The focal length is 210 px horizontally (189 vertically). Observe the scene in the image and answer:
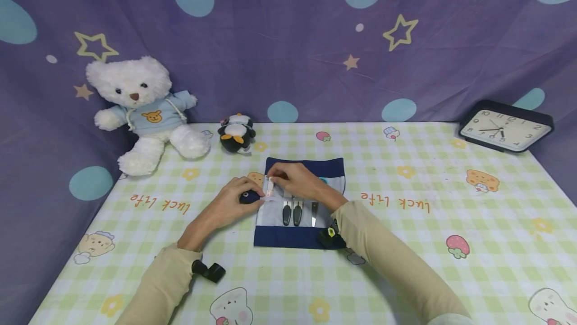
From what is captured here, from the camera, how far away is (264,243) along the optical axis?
40.6cm

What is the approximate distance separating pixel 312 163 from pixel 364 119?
22.4 cm

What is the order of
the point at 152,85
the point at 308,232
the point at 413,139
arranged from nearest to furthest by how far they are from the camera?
1. the point at 308,232
2. the point at 152,85
3. the point at 413,139

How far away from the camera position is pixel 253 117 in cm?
60.5

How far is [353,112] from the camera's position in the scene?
0.584 m

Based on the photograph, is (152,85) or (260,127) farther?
(260,127)

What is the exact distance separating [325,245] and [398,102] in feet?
1.420

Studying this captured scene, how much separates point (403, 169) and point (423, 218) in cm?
12.9

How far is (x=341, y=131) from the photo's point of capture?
1.924 ft

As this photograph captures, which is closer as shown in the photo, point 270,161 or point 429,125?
point 270,161

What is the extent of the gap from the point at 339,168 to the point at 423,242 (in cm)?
22.5

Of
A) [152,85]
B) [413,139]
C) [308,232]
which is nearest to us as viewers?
[308,232]

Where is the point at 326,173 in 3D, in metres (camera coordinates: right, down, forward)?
(0.073, 0.028, 0.495)

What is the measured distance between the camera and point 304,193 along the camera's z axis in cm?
39.7

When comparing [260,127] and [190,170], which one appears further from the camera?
[260,127]

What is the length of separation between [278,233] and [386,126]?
0.428m

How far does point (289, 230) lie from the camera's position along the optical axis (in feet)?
1.345

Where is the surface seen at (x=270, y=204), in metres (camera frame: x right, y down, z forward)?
(-0.050, 0.098, 0.453)

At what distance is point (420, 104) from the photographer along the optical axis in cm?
55.2

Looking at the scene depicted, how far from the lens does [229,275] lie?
376 millimetres

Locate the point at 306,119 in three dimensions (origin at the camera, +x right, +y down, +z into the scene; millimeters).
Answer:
(35, -134, 607)

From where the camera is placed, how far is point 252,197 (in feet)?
1.487

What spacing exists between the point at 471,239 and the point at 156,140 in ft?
2.386
